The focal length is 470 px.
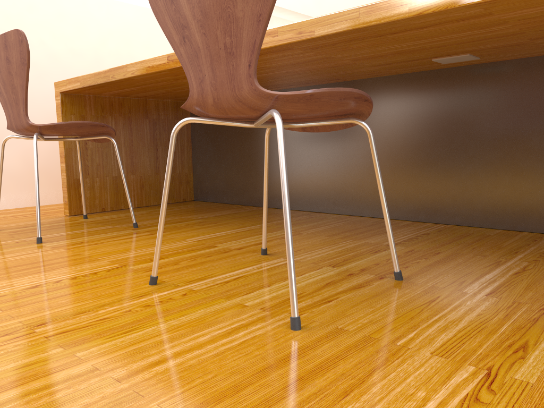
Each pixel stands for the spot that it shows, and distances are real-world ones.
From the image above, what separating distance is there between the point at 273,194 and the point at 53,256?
3.75ft

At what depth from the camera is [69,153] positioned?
2149 mm

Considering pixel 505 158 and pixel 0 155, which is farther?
pixel 0 155

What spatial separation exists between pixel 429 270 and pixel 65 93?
177 centimetres

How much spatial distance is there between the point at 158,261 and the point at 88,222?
1.08 m

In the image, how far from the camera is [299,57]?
139 cm

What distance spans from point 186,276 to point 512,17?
3.00 ft

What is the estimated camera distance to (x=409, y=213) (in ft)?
5.95

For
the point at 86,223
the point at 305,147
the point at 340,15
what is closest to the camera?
the point at 340,15

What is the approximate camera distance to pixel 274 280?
3.45 feet

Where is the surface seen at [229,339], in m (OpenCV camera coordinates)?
(-0.07, 0.21, 0.74)

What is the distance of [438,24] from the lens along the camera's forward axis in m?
1.05

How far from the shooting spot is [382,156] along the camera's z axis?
187 cm

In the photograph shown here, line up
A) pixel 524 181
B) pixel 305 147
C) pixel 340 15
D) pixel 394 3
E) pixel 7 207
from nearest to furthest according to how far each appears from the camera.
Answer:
pixel 394 3, pixel 340 15, pixel 524 181, pixel 305 147, pixel 7 207

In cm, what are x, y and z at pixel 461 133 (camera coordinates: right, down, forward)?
(66, -25, 165)

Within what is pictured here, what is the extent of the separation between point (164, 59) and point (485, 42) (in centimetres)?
97

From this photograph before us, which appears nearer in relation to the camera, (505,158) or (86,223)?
(505,158)

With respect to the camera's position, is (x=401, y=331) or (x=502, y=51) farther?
(x=502, y=51)

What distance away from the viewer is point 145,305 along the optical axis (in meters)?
0.90

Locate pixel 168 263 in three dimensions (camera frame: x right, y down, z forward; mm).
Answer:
(-272, 155, 1236)

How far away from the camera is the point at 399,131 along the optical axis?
181cm

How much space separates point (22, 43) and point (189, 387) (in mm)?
1359

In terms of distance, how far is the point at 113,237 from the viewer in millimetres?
1616
